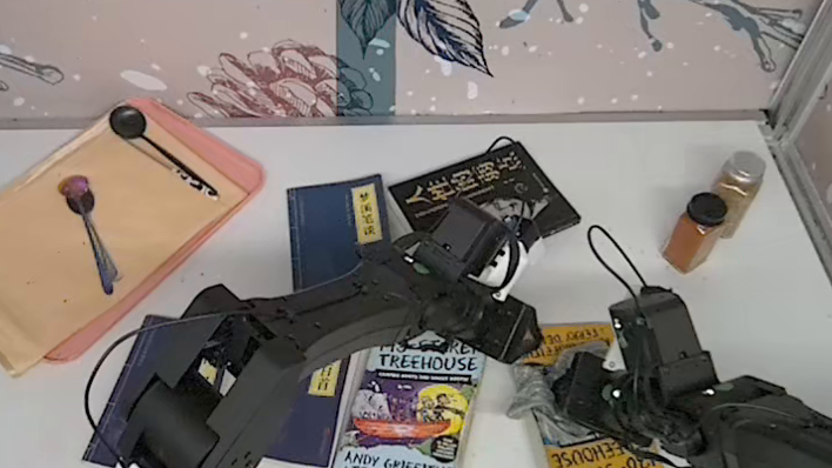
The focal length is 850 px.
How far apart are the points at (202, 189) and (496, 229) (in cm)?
46.8
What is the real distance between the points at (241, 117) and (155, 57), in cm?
15.3
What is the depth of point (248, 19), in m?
1.17
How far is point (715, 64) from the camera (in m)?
1.24
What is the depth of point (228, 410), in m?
0.57
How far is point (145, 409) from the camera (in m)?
0.60
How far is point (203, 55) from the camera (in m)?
1.21
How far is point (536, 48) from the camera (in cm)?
121.9
